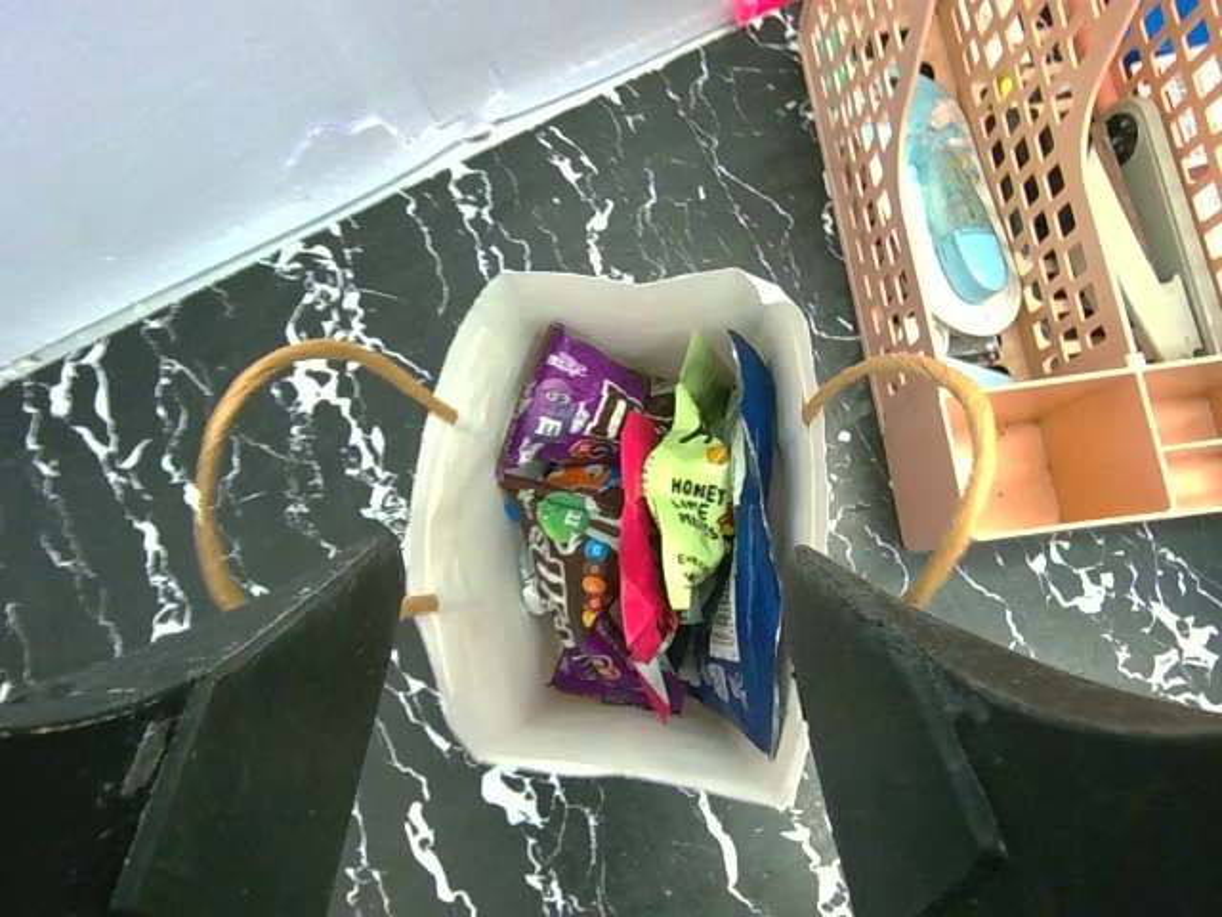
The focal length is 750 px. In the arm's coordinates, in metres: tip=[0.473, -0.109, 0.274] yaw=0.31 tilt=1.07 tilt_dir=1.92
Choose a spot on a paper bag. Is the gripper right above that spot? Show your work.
Paper bag: at (493, 650)
Going straight down, the gripper lands at: (610, 578)
Offset right in the image ≈ -0.041 m
Offset up in the image ≈ -0.024 m
Image right, in the arm's axes = (cos(yaw), sin(yaw)) = (cos(0.31), sin(0.31)) = (0.952, 0.305)
Image up, in the arm's axes = (-sin(yaw), cos(yaw)) = (-0.305, 0.952)
Move = offset right × image right + offset up × image up = -0.041 × (0.952, 0.305) + (-0.024) × (-0.305, 0.952) = (-0.032, -0.035) m
Goal = tip + move = (0.473, -0.109) + (-0.032, -0.035) = (0.441, -0.144) m
Length of the move = √((-0.032)² + (-0.035)²) = 0.047 m
Lined up (within 0.02 m)? 0.047 ≥ 0.02, so no
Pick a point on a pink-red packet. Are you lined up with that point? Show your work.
Pink-red packet: at (652, 621)
Going straight down, the gripper lands at: (610, 578)
Offset right in the image ≈ 0.013 m
Offset up in the image ≈ -0.012 m
Image right, in the arm's axes = (cos(yaw), sin(yaw)) = (cos(0.31), sin(0.31)) = (0.952, 0.305)
Image up, in the arm's axes = (-sin(yaw), cos(yaw)) = (-0.305, 0.952)
Move = offset right × image right + offset up × image up = 0.013 × (0.952, 0.305) + (-0.012) × (-0.305, 0.952) = (0.016, -0.007) m
Goal = tip + move = (0.473, -0.109) + (0.016, -0.007) = (0.489, -0.116) m
Length of the move = √(0.016² + (-0.007)²) = 0.017 m
Lined up (within 0.02 m)? 0.017 < 0.02, so yes
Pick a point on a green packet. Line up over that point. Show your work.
Green packet: at (684, 486)
Going straight down, the gripper lands at: (610, 578)
Offset right in the image ≈ 0.024 m
Offset up in the image ≈ 0.033 m
Image right, in the arm's axes = (cos(yaw), sin(yaw)) = (cos(0.31), sin(0.31)) = (0.952, 0.305)
Image up, in the arm's axes = (-sin(yaw), cos(yaw)) = (-0.305, 0.952)
Move = offset right × image right + offset up × image up = 0.024 × (0.952, 0.305) + 0.033 × (-0.305, 0.952) = (0.013, 0.039) m
Goal = tip + move = (0.473, -0.109) + (0.013, 0.039) = (0.486, -0.070) m
Length of the move = √(0.013² + 0.039²) = 0.041 m
Lined up before moving (within 0.02 m)? 0.041 ≥ 0.02, so no
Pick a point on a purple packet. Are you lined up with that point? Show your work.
Purple packet: at (579, 396)
Going straight down, the gripper lands at: (610, 578)
Offset right in the image ≈ -0.013 m
Offset up in the image ≈ 0.067 m
Image right, in the arm's axes = (cos(yaw), sin(yaw)) = (cos(0.31), sin(0.31)) = (0.952, 0.305)
Image up, in the arm's axes = (-sin(yaw), cos(yaw)) = (-0.305, 0.952)
Move = offset right × image right + offset up × image up = -0.013 × (0.952, 0.305) + 0.067 × (-0.305, 0.952) = (-0.033, 0.060) m
Goal = tip + move = (0.473, -0.109) + (-0.033, 0.060) = (0.440, -0.049) m
Length of the move = √((-0.033)² + 0.060²) = 0.068 m
Lined up (within 0.02 m)? 0.068 ≥ 0.02, so no
